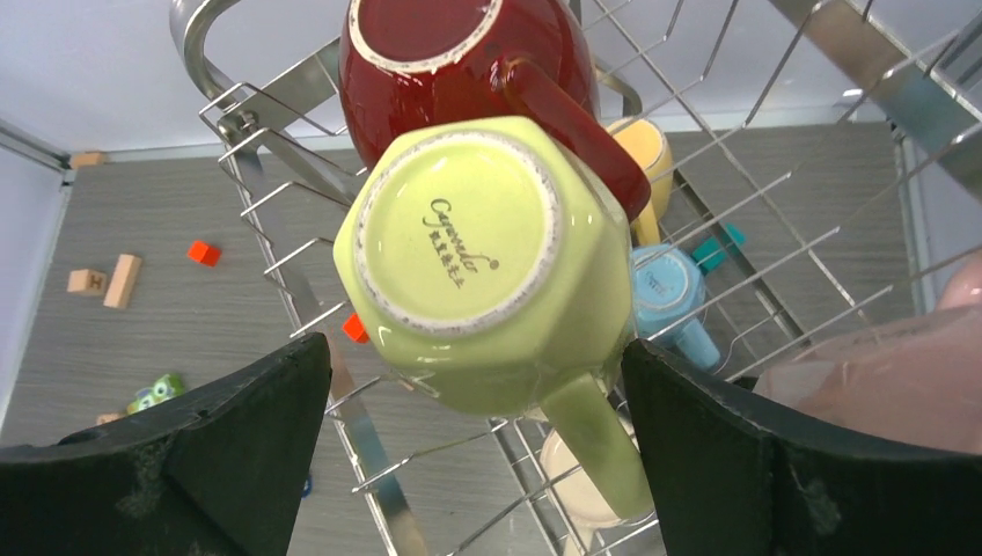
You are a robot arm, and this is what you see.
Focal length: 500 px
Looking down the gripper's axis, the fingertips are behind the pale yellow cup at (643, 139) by 0.277 meters.
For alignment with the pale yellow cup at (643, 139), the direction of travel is right.
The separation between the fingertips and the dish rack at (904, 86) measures 0.180 meters.
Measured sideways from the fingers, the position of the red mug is 0.008 meters to the left.
